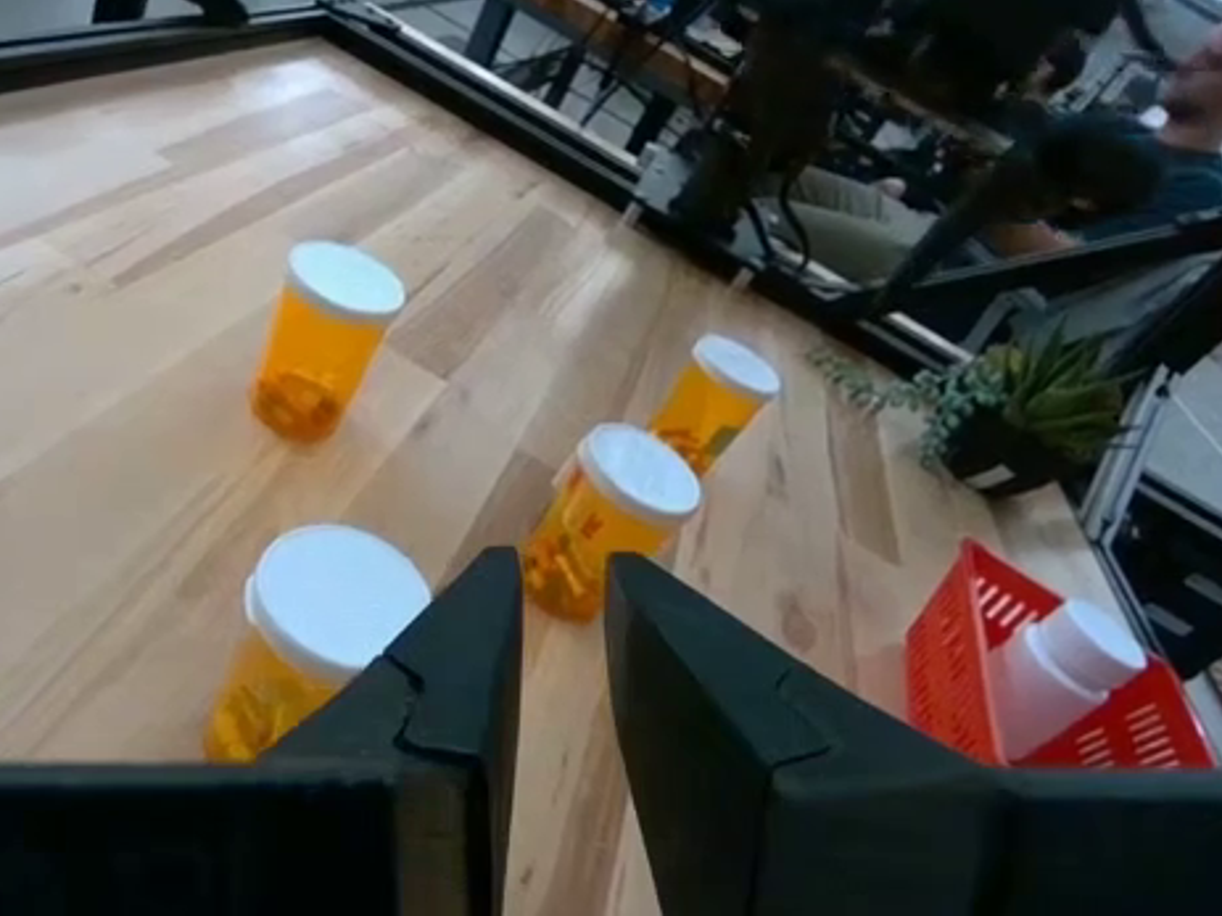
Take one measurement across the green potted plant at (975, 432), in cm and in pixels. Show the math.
Actual span ≈ 9.1 cm
Edges: (970, 361), (980, 490)
Span in the image = √((980 - 970)² + (490 - 361)²) = 129 px
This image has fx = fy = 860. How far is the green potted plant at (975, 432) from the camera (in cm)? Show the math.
Depth = focal length · actual span / span in the image = 860 · 9.1 / 129 = 60.7 cm
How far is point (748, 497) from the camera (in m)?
0.46
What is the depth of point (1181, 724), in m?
0.35
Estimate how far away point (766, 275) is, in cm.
72.3
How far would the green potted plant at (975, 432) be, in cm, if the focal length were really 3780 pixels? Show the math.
Depth = focal length · actual span / span in the image = 3780 · 9.1 / 129 = 266.7 cm
